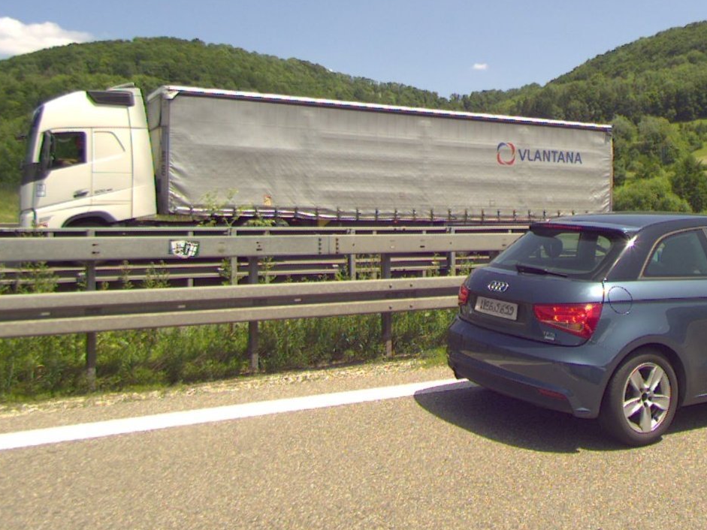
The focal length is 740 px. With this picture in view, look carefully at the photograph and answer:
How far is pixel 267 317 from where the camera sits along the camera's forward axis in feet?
23.9

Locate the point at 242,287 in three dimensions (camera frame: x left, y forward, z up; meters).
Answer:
(0.93, 6.55, -0.17)

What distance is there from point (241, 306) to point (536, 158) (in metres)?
16.8

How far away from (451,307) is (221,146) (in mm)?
14932

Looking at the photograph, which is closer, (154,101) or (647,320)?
(647,320)

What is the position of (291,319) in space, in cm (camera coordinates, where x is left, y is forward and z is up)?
(58, 741, -50)

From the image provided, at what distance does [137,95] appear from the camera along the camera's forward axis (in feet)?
58.0

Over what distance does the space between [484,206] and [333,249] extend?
14.4 m

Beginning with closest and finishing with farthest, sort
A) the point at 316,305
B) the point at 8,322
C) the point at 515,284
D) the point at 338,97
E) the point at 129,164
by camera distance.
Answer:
1. the point at 515,284
2. the point at 8,322
3. the point at 316,305
4. the point at 129,164
5. the point at 338,97

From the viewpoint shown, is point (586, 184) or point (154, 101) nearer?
point (154, 101)

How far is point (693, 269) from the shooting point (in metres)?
4.81

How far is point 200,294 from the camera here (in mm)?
6432

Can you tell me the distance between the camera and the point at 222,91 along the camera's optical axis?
60.6 feet

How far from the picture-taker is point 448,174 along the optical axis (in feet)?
67.6

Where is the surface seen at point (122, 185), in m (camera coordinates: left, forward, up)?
(5.12, 17.41, 1.77)

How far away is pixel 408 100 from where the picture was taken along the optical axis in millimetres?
19824

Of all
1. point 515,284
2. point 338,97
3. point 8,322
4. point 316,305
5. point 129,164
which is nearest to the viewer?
point 515,284

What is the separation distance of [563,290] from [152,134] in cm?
1487

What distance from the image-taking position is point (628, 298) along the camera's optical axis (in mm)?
4422

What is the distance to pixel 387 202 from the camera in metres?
19.9

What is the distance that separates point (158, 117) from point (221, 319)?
37.6 ft

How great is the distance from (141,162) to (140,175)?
0.93 ft
